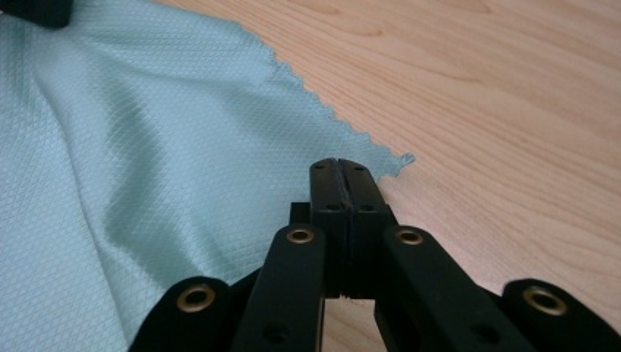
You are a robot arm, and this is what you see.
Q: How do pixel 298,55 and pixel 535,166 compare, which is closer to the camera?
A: Pixel 535,166
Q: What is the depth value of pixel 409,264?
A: 0.063 m
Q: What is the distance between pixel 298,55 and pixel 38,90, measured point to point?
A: 0.144 m
